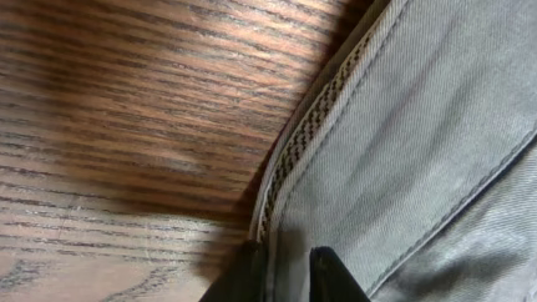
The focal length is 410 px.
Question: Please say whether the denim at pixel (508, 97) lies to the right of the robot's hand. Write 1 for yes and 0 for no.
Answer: 1

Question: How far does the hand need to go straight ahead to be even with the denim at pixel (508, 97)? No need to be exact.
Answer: 0.03 m.

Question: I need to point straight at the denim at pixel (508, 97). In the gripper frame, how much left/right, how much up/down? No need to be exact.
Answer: 0.06 m right, then 0.03 m up.

